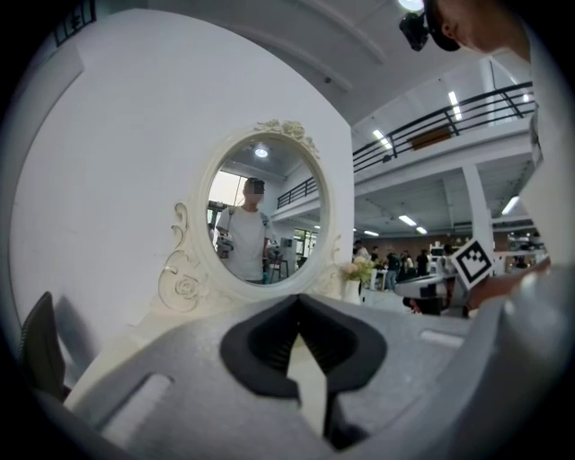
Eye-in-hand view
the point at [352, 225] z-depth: 710 millimeters
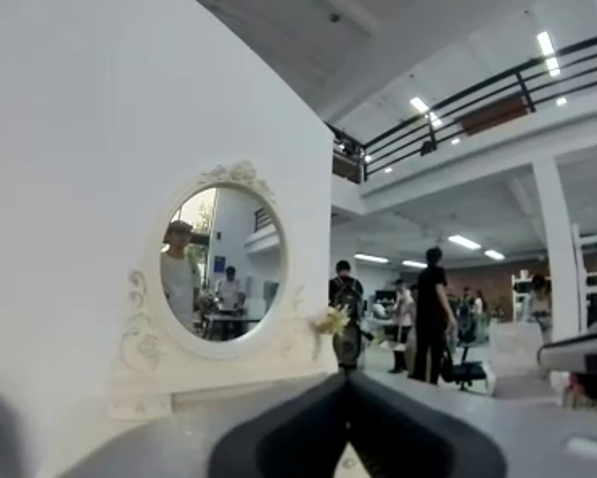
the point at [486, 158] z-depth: 2007 millimeters
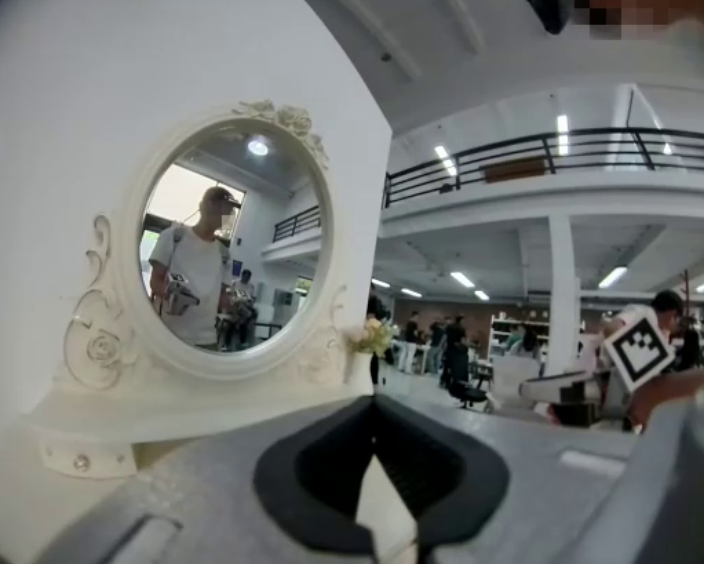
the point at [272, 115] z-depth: 438 millimeters
